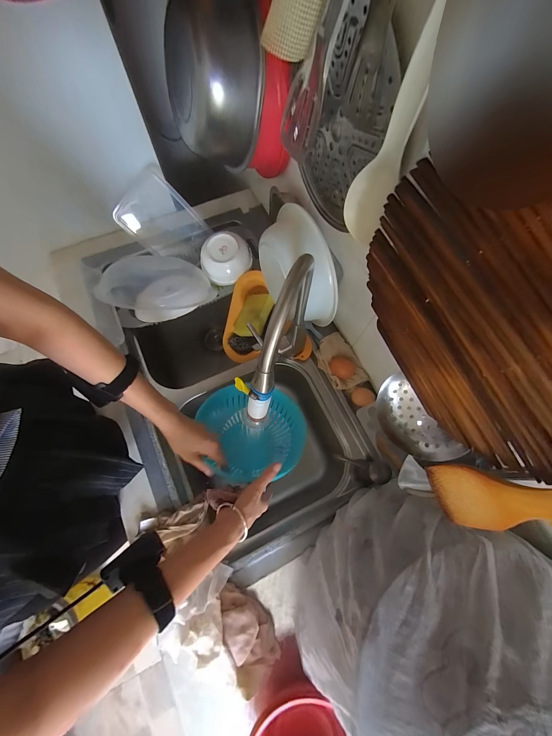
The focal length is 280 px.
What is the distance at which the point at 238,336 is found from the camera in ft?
2.319

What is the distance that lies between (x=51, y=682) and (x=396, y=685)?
306 mm

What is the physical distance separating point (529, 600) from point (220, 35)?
87.7 cm

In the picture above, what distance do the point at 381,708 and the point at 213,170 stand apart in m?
1.583

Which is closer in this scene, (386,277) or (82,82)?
(386,277)

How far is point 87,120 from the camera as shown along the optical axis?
643 millimetres

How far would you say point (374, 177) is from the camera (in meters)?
0.275

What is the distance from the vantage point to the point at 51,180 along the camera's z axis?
29.26 inches

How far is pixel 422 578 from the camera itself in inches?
11.53

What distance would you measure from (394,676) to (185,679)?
1.378 ft

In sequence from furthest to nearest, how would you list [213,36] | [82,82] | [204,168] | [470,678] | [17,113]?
1. [204,168]
2. [17,113]
3. [82,82]
4. [213,36]
5. [470,678]

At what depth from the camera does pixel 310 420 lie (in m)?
0.819

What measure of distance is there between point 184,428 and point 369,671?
14.26 inches

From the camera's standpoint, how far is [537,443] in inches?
8.09

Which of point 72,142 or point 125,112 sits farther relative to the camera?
point 72,142

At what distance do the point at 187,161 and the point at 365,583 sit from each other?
5.239 ft

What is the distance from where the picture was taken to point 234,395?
632 mm

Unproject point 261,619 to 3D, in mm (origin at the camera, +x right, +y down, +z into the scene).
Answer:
(-26, 445, 491)

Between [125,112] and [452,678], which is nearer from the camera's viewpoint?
[452,678]

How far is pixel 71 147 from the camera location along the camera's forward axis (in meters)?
0.697

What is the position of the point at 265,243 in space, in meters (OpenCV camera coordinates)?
(-0.021, -0.247, 0.551)

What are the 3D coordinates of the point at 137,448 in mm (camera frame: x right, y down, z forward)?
(-305, 177, 611)

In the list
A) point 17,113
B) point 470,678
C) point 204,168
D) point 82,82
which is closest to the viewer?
point 470,678
